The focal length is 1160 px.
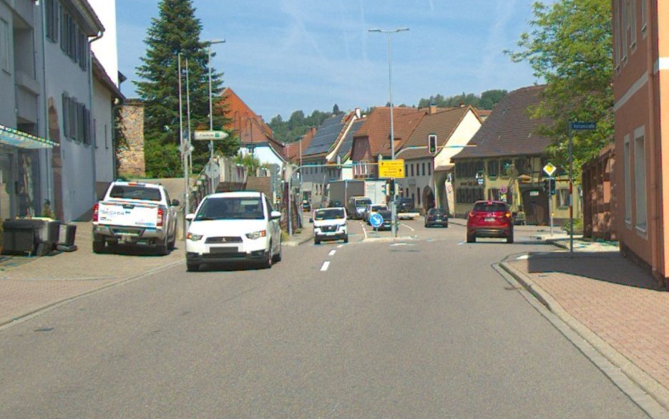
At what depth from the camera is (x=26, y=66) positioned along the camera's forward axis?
35.5 meters

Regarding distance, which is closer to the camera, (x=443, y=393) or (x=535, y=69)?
(x=443, y=393)

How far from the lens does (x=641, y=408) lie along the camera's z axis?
805 centimetres

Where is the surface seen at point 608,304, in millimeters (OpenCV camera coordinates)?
(3684, 1218, 15314)

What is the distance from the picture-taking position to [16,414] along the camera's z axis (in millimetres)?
8710

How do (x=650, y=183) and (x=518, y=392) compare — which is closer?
(x=518, y=392)

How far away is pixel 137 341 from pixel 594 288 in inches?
298

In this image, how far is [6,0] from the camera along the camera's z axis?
29.3 m

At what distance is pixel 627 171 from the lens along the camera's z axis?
74.2 feet

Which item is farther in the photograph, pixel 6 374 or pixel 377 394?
pixel 6 374

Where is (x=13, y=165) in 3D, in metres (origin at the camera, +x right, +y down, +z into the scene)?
(-8.20, -1.08, 30.64)

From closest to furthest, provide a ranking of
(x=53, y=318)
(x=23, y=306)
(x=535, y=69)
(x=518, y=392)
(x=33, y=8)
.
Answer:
(x=518, y=392) → (x=53, y=318) → (x=23, y=306) → (x=33, y=8) → (x=535, y=69)

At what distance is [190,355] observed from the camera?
11218 mm

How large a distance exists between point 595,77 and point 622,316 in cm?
3034

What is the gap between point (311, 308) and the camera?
611 inches

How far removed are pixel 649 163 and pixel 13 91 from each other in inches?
752

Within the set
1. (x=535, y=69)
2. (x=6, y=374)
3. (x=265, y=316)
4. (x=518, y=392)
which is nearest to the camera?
(x=518, y=392)

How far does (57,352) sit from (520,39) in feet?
105

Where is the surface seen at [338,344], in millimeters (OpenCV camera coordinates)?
(40, 1303, 11860)

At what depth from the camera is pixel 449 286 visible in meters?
19.2

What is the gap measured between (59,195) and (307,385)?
28082 millimetres

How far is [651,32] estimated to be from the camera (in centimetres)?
1606

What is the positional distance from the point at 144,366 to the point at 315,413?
305cm
